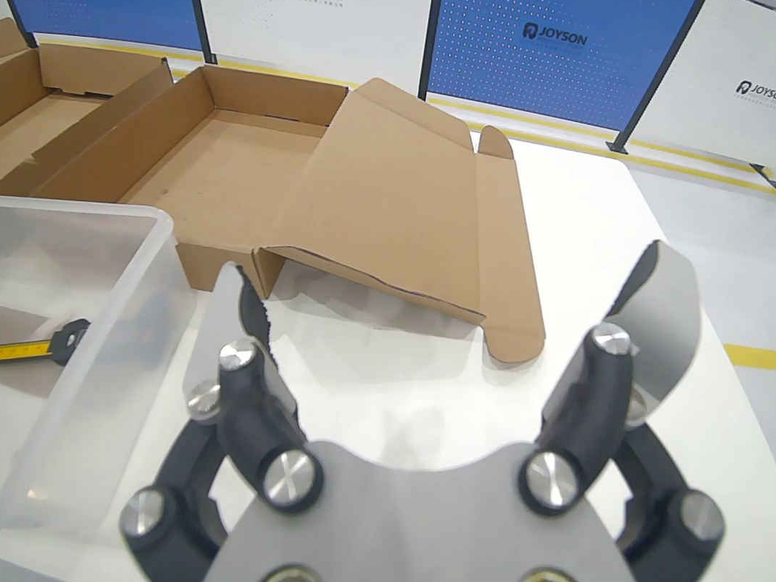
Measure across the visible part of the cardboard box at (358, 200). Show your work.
Physical size ≈ 48.2 cm
Endpoints: (99, 138), (528, 241)
Size in the image = √((528 - 99)² + (241 - 138)²) = 441 px
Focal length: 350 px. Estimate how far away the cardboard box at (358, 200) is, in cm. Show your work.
Distance = focal length × physical size / size in the image = 350 × 48.2 / 441 = 38.3 cm
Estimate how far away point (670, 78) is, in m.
2.139
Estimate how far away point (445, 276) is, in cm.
32.6
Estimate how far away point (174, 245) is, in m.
0.244
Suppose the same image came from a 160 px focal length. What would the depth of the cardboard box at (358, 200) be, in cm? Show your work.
Distance = focal length × physical size / size in the image = 160 × 48.2 / 441 = 17.5 cm
